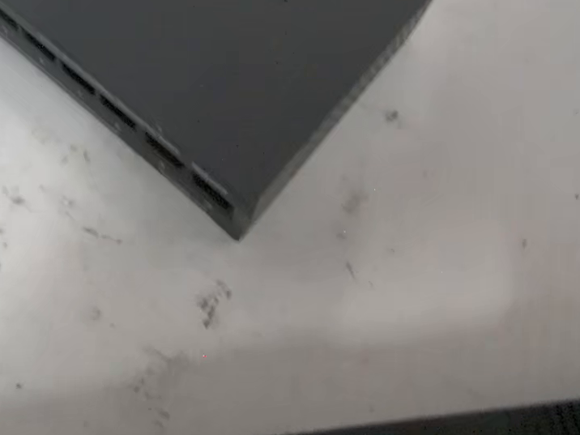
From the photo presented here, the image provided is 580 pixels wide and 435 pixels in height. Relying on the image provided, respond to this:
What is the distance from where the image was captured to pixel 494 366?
0.154m

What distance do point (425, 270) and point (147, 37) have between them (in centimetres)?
9.6

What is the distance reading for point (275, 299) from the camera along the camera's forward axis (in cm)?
14.4

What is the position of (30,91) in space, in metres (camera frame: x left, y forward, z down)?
(0.075, 0.148, -0.034)

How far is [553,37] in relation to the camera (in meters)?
0.219

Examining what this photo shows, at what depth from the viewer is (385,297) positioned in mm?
154

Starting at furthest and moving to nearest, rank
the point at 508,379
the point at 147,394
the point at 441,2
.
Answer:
the point at 441,2
the point at 508,379
the point at 147,394

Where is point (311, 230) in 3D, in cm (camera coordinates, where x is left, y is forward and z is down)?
(-0.5, 15.6, 0.3)

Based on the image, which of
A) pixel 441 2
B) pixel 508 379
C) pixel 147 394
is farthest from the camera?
pixel 441 2

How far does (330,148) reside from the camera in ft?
0.557

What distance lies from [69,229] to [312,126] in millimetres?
67

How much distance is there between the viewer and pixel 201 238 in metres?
0.145

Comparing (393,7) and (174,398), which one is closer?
(174,398)

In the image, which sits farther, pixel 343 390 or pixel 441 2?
pixel 441 2

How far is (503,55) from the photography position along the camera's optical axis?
208 millimetres

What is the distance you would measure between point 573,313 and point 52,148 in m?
0.153

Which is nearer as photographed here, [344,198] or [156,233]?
[156,233]

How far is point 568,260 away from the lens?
0.177m

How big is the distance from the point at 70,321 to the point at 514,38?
0.590 ft

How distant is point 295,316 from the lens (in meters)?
0.143

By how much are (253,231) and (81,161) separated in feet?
0.166

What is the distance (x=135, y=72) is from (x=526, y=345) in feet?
0.408

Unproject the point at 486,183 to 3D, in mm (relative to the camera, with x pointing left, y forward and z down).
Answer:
(-59, 181, -10)
